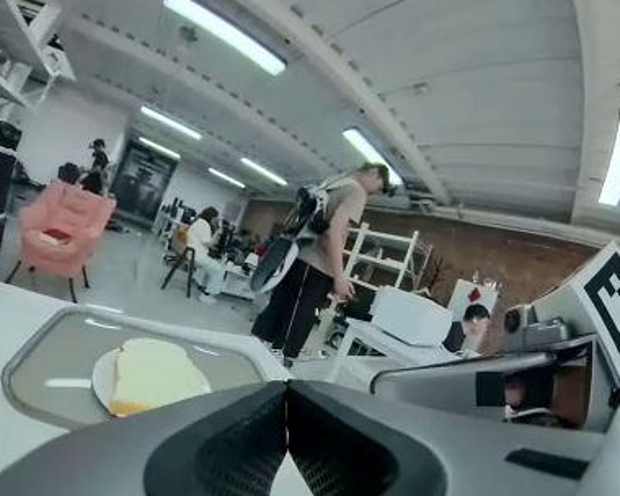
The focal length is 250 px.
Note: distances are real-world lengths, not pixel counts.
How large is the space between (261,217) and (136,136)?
11.207 feet

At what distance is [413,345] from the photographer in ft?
4.133

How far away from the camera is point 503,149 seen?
233.6cm

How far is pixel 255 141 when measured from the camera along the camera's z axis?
4667mm

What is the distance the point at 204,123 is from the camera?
14.650 ft

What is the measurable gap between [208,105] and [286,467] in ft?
15.637

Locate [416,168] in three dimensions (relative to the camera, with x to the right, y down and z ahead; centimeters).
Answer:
(147.6, -108.8, 321.4)

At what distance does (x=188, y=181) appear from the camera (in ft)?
16.765

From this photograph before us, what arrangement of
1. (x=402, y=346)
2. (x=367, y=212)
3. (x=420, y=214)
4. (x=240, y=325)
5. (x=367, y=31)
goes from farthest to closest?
(x=367, y=212) > (x=420, y=214) > (x=240, y=325) > (x=367, y=31) > (x=402, y=346)

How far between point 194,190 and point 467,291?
551.1 cm

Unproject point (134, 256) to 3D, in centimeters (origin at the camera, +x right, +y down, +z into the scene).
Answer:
(-289.4, 13.6, 350.7)

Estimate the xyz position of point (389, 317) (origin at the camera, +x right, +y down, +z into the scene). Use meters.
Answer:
(0.464, 0.401, 1.383)

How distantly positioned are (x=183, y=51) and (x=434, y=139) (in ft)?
10.338

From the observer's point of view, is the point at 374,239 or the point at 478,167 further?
the point at 374,239

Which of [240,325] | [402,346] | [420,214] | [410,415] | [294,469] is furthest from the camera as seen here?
[420,214]

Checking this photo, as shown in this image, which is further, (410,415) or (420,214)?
(420,214)

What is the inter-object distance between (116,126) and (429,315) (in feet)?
20.739

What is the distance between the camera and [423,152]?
3.130 metres

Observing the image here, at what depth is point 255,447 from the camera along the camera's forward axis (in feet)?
0.253

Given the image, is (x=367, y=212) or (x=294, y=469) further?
(x=367, y=212)

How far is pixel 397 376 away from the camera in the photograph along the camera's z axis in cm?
13.9

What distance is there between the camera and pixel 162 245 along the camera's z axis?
523.3 cm

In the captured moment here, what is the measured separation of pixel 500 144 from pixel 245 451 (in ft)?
10.912
